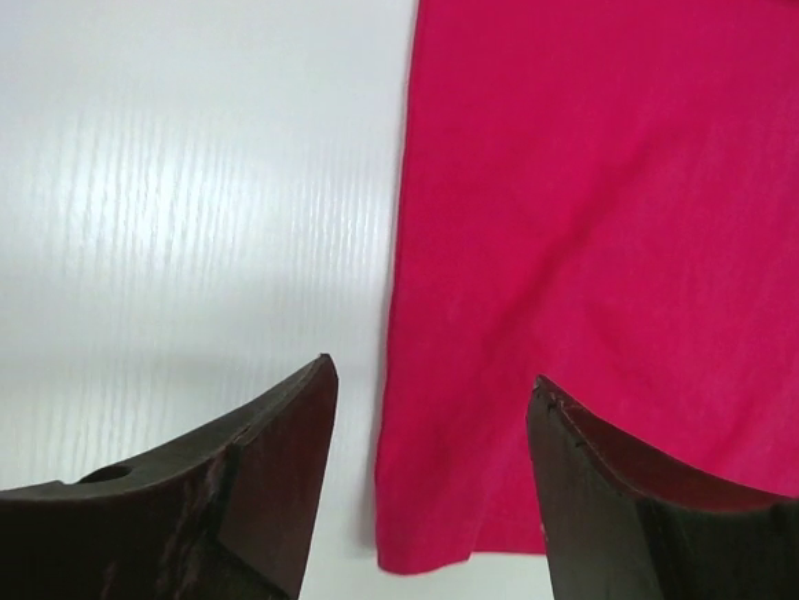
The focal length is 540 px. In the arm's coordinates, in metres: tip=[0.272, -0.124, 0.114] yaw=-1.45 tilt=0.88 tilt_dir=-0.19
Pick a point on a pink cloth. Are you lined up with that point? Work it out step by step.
Pink cloth: at (640, 196)
Where the gripper would land if lowered vertically: (352, 351)
Offset right in the image ≈ 0.152 m
Offset up in the image ≈ 0.077 m
Image right, in the arm's axes = (cos(yaw), sin(yaw)) = (cos(-1.45), sin(-1.45)) = (0.121, -0.993)
Image up, in the arm's axes = (-sin(yaw), cos(yaw)) = (0.993, 0.121)
Move = offset right × image right + offset up × image up = 0.152 × (0.121, -0.993) + 0.077 × (0.993, 0.121) = (0.095, -0.142) m
Target = tip + move = (0.272, -0.124) + (0.095, -0.142) = (0.367, -0.266) m
Distance to move = √(0.095² + (-0.142)²) = 0.171 m
Lined up (within 0.02 m)? 0.171 ≥ 0.02, so no
